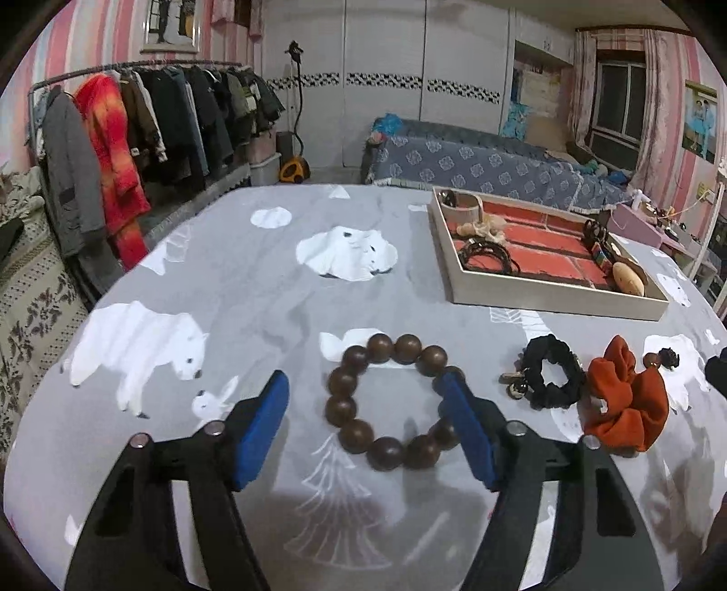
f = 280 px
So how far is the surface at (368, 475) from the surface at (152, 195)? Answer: 1982 mm
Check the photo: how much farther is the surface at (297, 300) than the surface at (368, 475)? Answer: 110 mm
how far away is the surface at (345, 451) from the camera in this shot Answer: 139 mm
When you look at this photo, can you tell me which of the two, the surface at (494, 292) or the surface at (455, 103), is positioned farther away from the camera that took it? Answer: The surface at (455, 103)
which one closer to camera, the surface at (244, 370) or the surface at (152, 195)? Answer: The surface at (244, 370)
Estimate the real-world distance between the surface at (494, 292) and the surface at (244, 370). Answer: 213 mm
